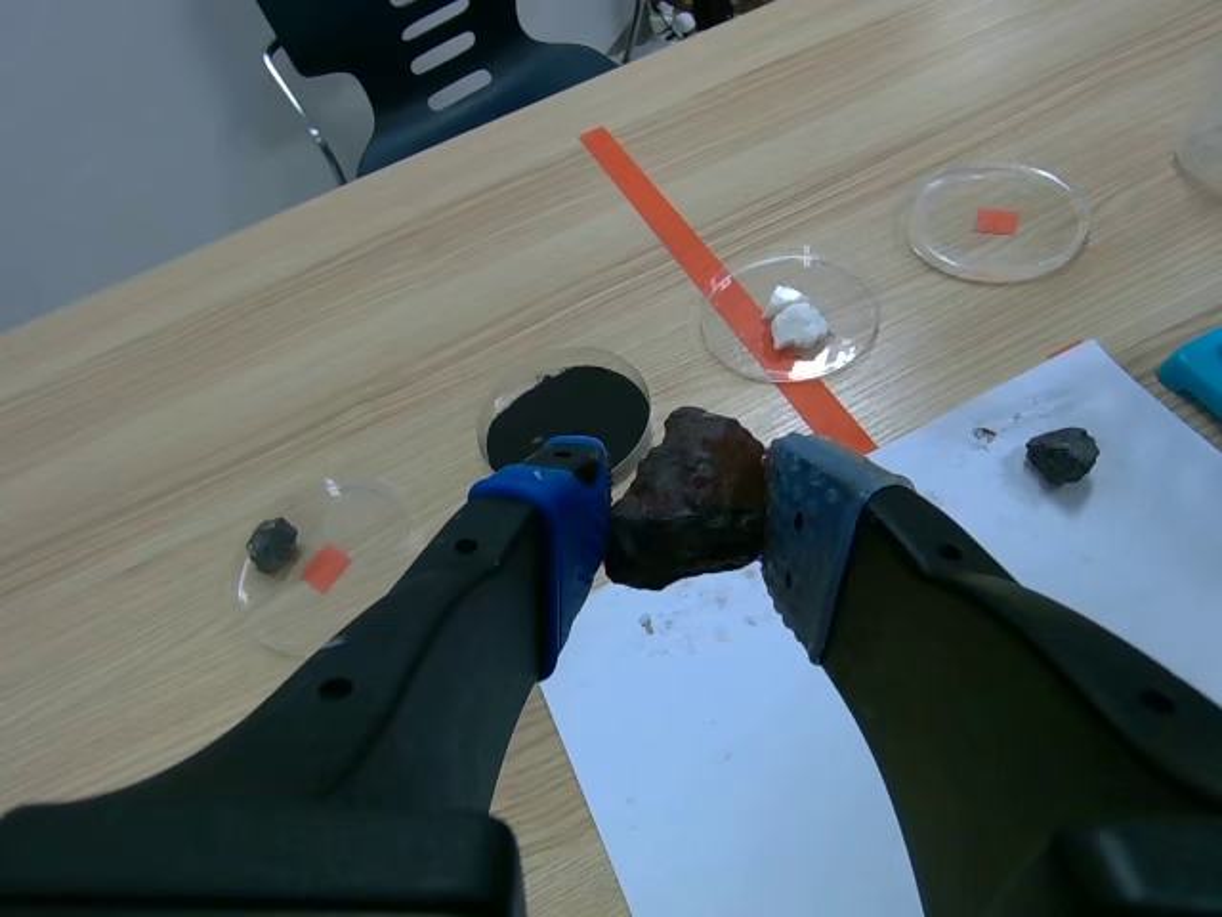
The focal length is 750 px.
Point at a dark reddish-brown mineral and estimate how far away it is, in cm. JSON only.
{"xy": [692, 503], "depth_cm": 13.6}
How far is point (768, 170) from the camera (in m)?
0.467
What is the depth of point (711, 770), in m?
0.281
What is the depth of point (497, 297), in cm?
44.9
